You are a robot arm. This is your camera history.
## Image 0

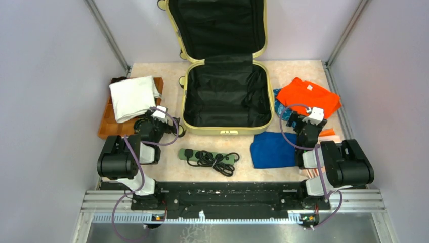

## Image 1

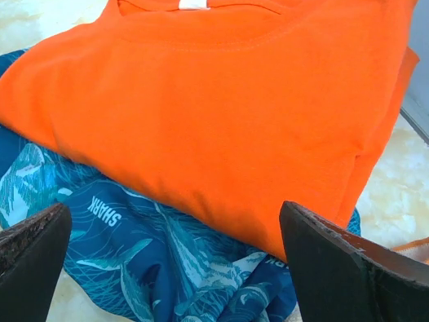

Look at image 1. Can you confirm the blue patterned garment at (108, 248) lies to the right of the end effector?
no
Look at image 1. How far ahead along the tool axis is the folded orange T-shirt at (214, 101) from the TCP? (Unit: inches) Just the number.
3.1
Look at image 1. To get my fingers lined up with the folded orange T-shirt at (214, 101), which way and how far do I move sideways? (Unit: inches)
right by 0.9
